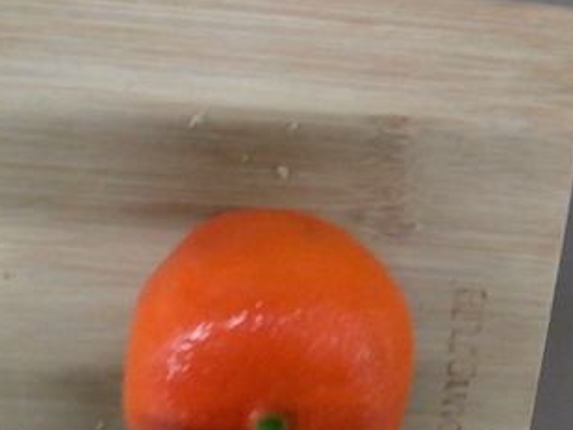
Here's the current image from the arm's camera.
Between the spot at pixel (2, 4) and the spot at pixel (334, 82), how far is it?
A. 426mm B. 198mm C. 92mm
C
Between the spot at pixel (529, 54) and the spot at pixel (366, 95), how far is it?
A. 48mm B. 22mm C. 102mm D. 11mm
A
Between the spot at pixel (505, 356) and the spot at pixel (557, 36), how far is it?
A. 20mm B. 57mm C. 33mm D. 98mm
D
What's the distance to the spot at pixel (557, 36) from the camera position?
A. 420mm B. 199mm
B
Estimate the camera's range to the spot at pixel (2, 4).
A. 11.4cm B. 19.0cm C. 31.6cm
B
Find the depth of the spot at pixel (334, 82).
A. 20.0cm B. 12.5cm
A
